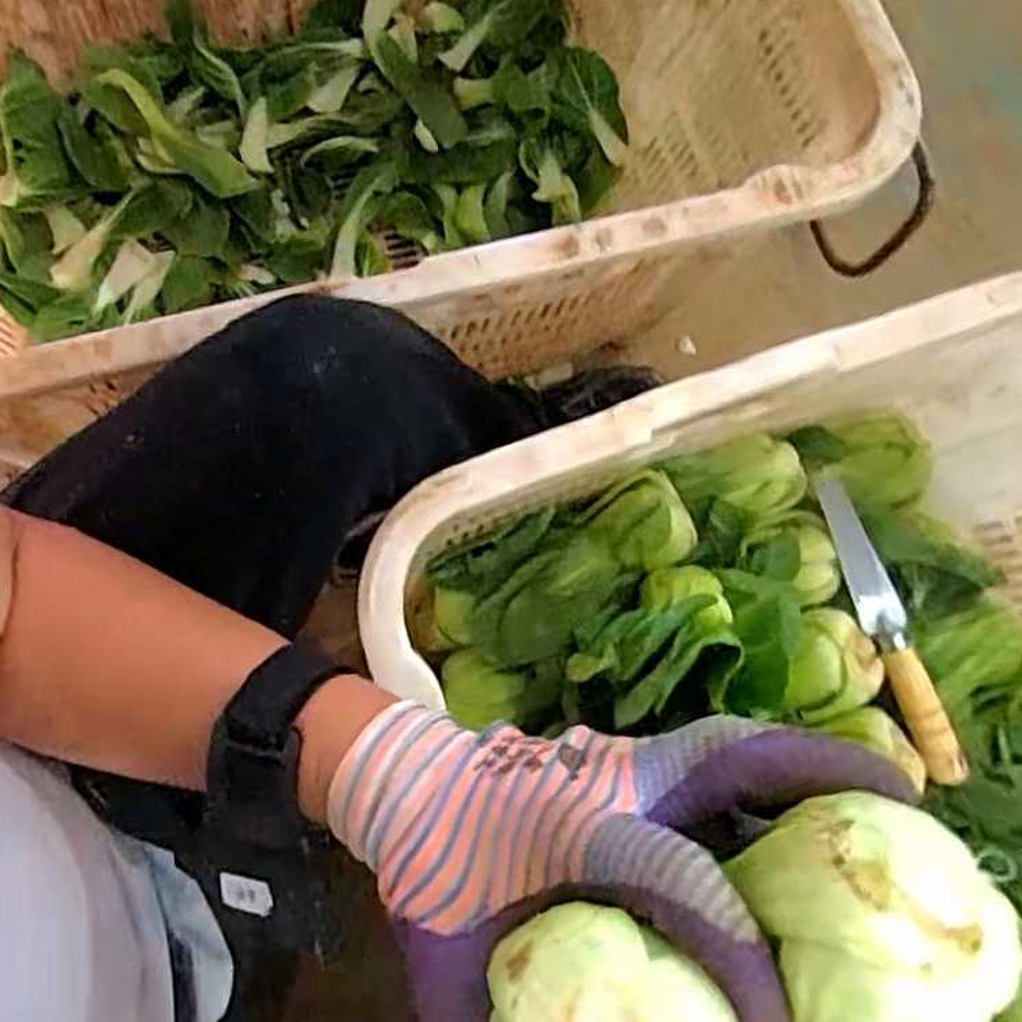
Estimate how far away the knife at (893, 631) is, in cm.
58.6
